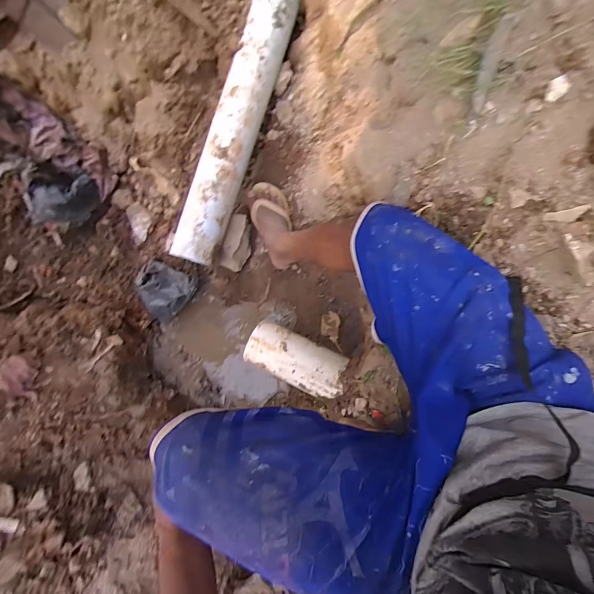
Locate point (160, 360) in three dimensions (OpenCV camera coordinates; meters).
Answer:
(-0.402, 0.186, 0.977)

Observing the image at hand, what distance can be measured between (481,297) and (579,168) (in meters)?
0.210

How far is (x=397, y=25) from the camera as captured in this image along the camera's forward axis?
59.2 centimetres

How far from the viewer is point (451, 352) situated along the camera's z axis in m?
0.437

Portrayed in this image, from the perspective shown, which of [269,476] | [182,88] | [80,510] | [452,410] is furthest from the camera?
[182,88]

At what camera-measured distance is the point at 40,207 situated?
89.8 cm

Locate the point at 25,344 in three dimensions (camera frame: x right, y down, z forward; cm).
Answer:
(-64.4, 11.2, 78.5)

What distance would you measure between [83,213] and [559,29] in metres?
1.087

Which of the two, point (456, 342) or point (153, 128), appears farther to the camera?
point (153, 128)

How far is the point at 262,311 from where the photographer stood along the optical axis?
3.237 feet

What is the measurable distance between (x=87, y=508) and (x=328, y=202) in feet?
2.874

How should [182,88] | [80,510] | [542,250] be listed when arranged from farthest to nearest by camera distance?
1. [182,88]
2. [80,510]
3. [542,250]

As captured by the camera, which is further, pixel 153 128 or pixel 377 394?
pixel 153 128

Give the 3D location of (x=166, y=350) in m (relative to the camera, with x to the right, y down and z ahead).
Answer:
(-0.396, 0.163, 1.002)

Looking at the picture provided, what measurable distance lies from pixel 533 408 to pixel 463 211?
0.998ft

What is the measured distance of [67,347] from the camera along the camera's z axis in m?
0.824

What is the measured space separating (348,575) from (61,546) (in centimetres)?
56.2

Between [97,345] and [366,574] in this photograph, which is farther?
[97,345]

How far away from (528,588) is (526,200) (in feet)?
1.510

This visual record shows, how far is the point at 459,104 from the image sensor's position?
0.540 m

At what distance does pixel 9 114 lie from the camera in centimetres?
91.1

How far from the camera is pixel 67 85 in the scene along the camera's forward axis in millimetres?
898

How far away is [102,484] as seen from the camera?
26.73 inches
